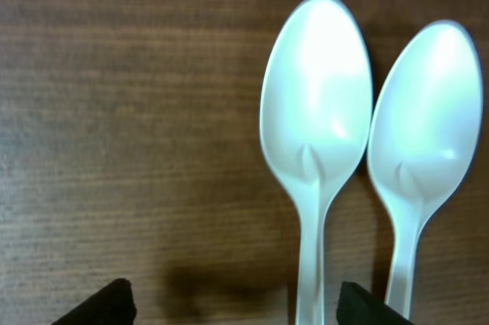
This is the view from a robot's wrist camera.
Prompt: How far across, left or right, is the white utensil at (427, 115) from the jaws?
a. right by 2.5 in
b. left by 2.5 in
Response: a.

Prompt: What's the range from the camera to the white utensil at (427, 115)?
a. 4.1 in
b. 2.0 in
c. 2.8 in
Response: a.

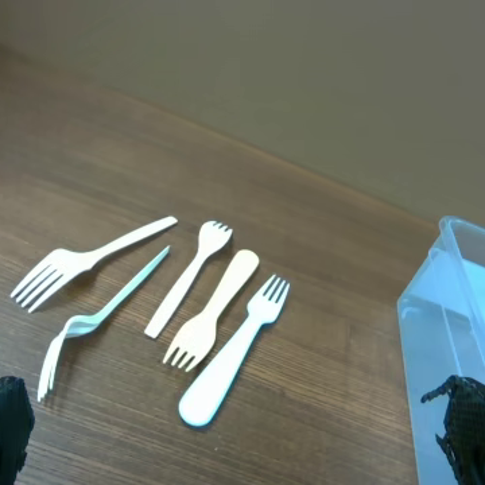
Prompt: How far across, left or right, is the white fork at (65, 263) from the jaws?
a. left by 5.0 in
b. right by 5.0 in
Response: a.

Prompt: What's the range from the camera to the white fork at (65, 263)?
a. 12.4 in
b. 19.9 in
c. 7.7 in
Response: a.

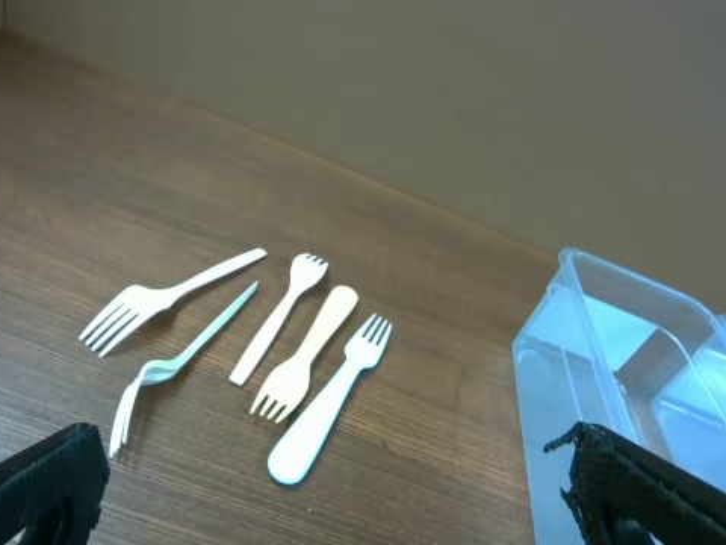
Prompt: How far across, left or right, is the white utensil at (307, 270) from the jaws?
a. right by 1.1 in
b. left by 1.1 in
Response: b.

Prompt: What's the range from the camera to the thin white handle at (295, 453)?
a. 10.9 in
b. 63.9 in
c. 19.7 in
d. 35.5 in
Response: a.

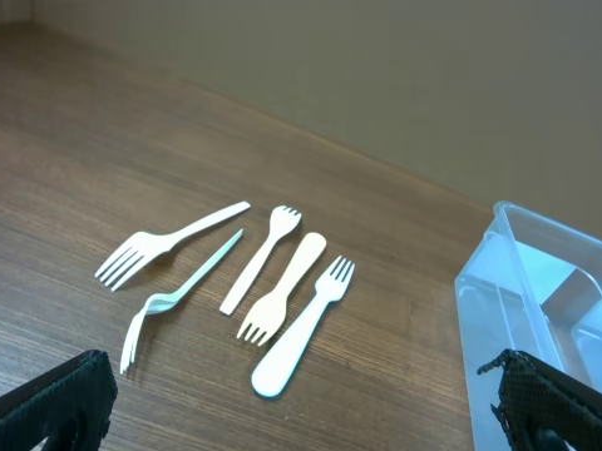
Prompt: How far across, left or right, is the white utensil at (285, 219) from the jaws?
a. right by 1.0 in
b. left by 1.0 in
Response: b.

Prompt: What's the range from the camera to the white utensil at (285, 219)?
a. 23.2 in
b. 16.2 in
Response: b.

